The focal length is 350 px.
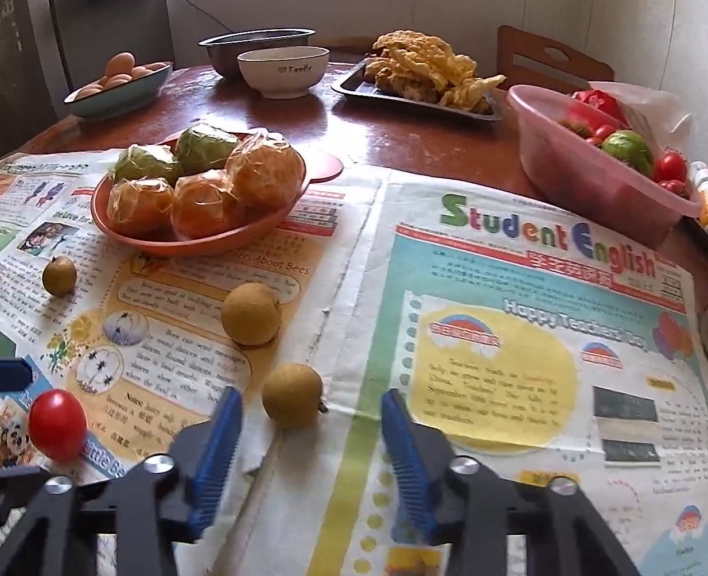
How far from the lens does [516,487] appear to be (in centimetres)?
7.2

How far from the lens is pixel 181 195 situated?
0.535 ft

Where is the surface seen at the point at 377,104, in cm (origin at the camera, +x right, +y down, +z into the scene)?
(3.3, -21.5, 37.3)

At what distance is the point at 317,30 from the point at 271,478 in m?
1.316

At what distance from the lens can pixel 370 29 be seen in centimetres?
98.4

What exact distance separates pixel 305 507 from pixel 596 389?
0.491ft

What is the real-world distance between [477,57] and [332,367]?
1.294 m

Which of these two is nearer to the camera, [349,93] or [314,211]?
[314,211]

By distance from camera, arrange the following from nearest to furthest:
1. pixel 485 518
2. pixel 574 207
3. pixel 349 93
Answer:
pixel 485 518
pixel 574 207
pixel 349 93

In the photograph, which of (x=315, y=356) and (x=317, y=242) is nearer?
(x=315, y=356)

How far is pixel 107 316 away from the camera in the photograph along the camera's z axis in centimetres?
15.1

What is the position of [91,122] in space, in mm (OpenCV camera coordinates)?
(-393, -270, 388)

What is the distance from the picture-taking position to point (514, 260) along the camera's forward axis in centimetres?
20.2

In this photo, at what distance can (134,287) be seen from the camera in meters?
0.167

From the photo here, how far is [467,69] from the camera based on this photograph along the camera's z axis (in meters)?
0.362

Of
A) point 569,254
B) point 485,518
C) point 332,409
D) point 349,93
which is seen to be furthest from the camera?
point 349,93

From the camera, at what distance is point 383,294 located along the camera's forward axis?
0.175 m

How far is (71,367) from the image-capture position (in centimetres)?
12.9

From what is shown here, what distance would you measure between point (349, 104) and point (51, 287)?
0.361 metres

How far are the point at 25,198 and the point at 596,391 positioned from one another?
497 mm

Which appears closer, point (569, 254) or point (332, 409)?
point (332, 409)

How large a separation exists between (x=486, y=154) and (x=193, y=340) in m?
0.305

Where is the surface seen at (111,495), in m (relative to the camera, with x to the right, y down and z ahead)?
(-0.056, 0.049, 0.057)
